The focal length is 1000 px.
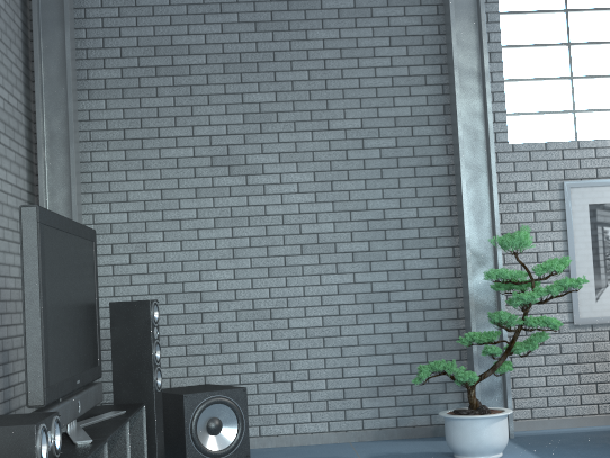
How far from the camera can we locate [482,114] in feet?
22.4

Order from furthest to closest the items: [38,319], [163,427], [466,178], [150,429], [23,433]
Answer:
[466,178], [163,427], [150,429], [38,319], [23,433]

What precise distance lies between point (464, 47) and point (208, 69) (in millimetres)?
1775

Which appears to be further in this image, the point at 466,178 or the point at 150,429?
the point at 466,178

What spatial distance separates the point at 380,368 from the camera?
6886 mm

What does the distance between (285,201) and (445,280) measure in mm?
1241

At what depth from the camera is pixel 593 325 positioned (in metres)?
6.98

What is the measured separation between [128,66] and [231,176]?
41.0 inches

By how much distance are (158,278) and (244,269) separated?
1.95 ft

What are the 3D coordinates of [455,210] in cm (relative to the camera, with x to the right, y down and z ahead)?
(105, -13, 699)

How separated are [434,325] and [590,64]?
89.0 inches

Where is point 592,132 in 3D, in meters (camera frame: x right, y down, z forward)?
(2.10, -0.71, 7.28)

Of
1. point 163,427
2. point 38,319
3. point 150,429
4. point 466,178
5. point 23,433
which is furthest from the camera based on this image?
point 466,178

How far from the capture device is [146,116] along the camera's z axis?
22.7 ft

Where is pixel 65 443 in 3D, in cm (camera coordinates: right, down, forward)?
(-93, 83, 389)

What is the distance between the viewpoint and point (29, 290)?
371cm

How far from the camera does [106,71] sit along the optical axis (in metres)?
6.93

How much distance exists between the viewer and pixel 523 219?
7009mm

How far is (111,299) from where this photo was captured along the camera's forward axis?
6.83m

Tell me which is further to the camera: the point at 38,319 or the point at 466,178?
the point at 466,178

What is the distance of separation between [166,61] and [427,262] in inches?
90.5

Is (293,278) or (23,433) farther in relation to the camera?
(293,278)

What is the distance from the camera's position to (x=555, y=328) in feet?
19.0
